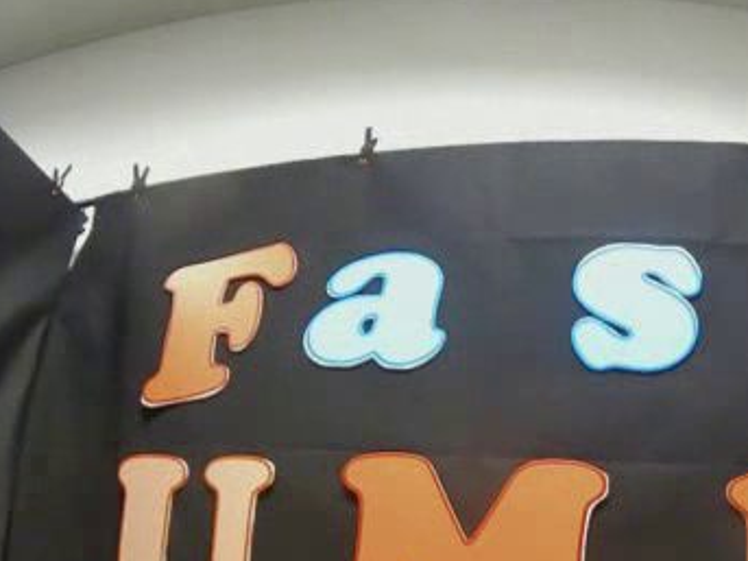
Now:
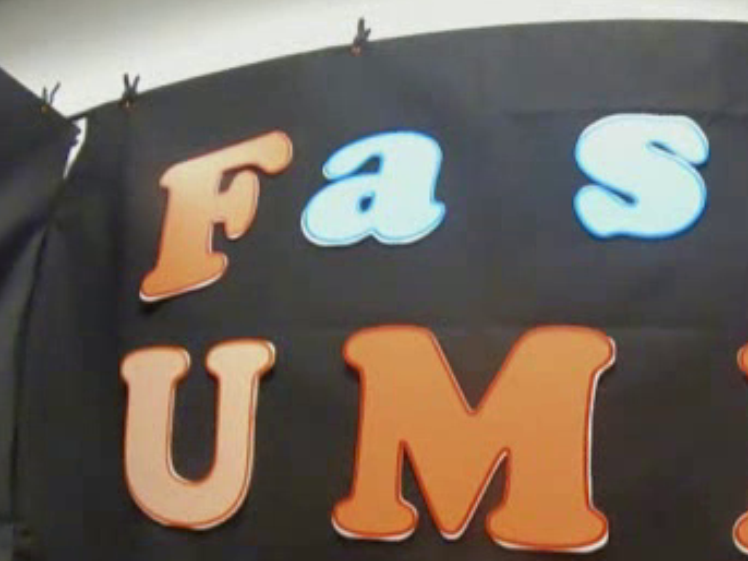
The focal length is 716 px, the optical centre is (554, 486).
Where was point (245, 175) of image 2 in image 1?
[249, 286]
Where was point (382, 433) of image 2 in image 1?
[379, 557]
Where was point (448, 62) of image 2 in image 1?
[452, 180]
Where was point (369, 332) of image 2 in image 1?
[368, 458]
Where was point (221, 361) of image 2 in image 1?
[219, 474]
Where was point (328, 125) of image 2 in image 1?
[333, 240]
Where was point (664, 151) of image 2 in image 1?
[658, 283]
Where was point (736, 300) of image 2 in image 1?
[726, 433]
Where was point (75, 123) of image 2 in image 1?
[83, 210]
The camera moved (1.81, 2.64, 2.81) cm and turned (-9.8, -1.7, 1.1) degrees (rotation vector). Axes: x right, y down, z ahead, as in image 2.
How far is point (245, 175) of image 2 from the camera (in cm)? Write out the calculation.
Match in image 1: (249, 286)
Lens distortion: too large to triangulate
Depth by eye ≈ 98.7 cm
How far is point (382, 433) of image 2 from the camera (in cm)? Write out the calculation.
Match in image 1: (379, 557)
Lens distortion: too large to triangulate
Depth by eye ≈ 90.8 cm
